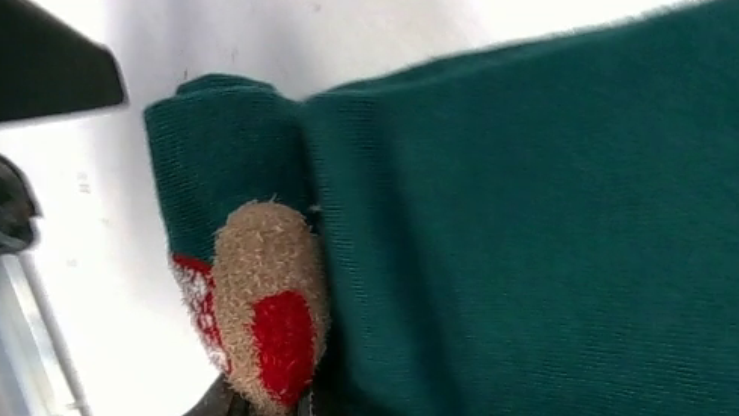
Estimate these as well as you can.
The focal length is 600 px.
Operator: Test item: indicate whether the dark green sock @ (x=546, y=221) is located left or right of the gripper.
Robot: Right.
